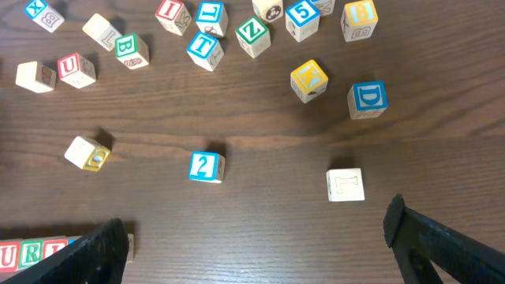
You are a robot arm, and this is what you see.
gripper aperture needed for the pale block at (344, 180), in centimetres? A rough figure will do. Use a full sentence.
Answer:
Width-wise, the pale block at (344, 180) comes in at 3 cm.
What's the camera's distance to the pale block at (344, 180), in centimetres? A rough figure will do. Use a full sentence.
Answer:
The z-distance from the camera to the pale block at (344, 180) is 25 cm.
